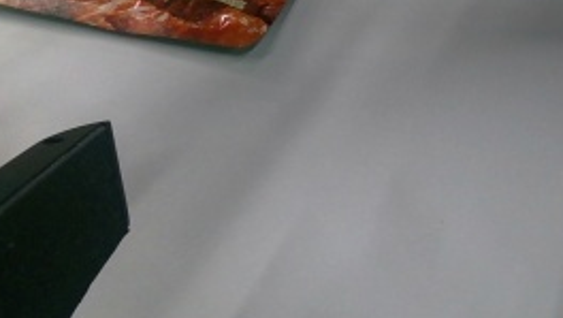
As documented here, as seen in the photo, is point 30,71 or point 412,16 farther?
point 412,16

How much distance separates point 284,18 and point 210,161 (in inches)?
3.92

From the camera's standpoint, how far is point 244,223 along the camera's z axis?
164 mm

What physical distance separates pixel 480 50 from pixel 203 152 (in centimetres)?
14.5

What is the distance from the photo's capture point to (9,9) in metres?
0.250

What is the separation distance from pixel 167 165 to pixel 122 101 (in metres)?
0.043

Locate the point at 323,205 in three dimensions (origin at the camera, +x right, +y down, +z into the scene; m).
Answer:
(0.015, 0.017, 0.167)

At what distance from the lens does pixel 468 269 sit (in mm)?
150

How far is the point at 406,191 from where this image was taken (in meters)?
0.170

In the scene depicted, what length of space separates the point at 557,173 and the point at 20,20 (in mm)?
262

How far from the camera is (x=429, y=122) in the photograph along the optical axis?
0.631ft

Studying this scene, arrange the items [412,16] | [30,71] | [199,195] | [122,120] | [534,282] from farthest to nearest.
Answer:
1. [412,16]
2. [30,71]
3. [122,120]
4. [199,195]
5. [534,282]

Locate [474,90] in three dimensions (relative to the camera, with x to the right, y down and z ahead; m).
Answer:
(0.088, -0.031, 0.205)

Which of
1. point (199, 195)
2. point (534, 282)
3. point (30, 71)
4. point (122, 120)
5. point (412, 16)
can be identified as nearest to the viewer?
point (534, 282)

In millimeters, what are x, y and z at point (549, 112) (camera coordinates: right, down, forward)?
(118, -21, 195)

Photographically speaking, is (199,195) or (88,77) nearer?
(199,195)

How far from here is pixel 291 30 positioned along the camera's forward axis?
23.5 cm

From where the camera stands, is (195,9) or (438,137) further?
(195,9)

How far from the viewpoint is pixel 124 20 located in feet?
0.757

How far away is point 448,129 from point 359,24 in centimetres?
8.0

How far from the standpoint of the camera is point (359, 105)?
0.200m

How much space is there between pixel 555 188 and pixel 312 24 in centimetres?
13.8

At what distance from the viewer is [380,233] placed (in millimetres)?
159
